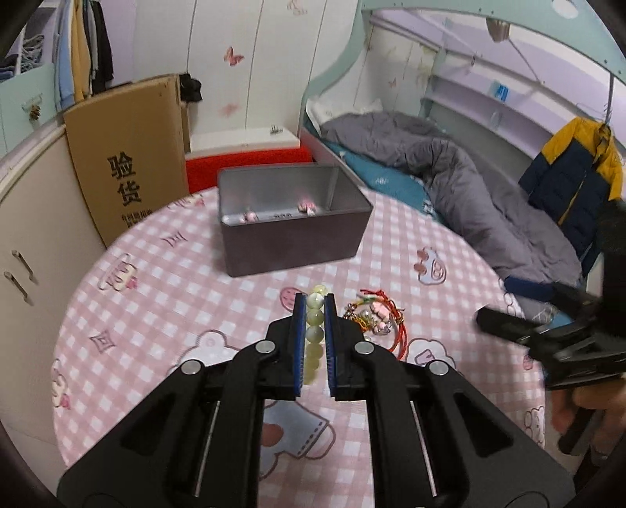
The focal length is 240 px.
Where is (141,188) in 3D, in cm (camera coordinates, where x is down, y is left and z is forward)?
(-20.4, 66.3, 73.8)

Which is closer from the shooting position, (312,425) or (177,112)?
(312,425)

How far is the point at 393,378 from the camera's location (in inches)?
2.48

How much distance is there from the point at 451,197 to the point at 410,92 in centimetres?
142.0

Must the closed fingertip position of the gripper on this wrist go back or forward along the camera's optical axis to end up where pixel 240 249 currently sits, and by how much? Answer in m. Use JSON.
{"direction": "forward", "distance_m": 0.075}

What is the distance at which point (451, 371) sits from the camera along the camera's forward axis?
6.1 centimetres

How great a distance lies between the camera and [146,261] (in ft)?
0.715

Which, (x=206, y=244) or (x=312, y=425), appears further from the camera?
(x=206, y=244)

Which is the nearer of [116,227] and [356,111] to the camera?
[116,227]

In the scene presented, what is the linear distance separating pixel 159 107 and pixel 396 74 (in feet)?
5.705

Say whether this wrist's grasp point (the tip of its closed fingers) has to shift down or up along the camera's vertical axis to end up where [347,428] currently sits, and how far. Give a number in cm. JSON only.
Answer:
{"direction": "down", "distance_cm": 10.6}

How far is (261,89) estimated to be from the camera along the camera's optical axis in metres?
1.287

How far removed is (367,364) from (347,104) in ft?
6.061

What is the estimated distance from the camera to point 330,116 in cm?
140.0

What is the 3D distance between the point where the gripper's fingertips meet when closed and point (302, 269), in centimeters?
12.0

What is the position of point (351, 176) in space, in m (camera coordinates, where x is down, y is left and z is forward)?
(-0.320, -0.179, 1.149)

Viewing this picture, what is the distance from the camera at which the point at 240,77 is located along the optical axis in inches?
46.25

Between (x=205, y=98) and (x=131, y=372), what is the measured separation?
1513mm

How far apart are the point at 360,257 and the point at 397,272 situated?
1.85 inches

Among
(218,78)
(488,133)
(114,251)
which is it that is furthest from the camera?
(488,133)

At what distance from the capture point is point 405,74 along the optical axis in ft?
5.023

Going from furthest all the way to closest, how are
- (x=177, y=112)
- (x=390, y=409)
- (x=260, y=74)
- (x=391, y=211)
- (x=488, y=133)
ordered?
(x=488, y=133), (x=260, y=74), (x=177, y=112), (x=391, y=211), (x=390, y=409)

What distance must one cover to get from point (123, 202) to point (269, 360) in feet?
3.292

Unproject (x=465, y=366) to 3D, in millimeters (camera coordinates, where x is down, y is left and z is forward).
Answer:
(126, -150, 184)

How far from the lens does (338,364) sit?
0.075 m

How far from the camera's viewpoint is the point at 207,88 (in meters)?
1.135

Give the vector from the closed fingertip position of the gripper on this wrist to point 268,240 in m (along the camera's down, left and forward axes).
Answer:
(-0.036, 0.040, 0.078)
